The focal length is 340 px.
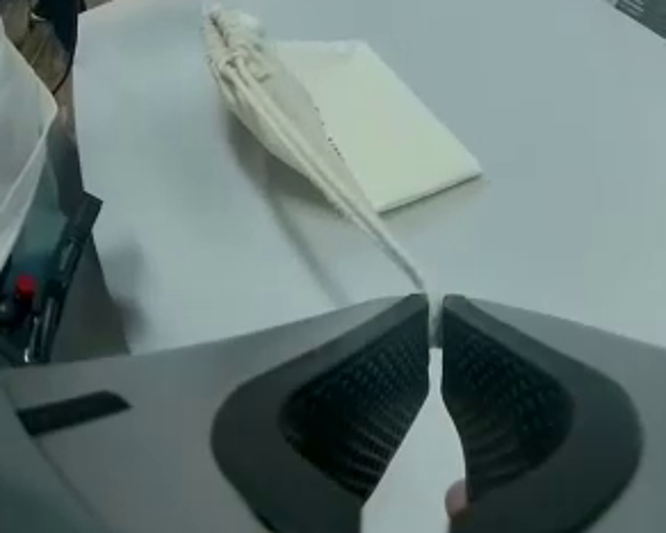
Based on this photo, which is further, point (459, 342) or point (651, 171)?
point (651, 171)

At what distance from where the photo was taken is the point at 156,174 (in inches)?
14.01

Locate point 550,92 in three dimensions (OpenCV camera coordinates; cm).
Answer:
(28.7, -22.1, 35.7)

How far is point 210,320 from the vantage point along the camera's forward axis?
0.30 metres

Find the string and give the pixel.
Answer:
(359, 210)

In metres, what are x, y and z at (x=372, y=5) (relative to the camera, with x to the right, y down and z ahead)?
(0.042, -0.410, 0.448)

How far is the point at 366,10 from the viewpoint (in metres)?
0.44

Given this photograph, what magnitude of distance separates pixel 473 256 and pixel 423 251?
0.05 m

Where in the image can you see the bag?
(270,92)

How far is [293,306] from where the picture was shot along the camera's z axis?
11.75 inches

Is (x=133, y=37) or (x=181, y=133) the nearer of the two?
(x=181, y=133)

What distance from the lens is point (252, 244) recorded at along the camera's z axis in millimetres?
320

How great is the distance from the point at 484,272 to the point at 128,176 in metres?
0.37

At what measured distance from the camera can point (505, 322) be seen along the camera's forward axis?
0.09 meters

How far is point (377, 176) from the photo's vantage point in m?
0.32

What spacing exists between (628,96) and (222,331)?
59.8cm

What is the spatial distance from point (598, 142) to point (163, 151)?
516 mm

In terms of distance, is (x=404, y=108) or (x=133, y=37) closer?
(x=404, y=108)

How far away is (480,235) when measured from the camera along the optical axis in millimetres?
302
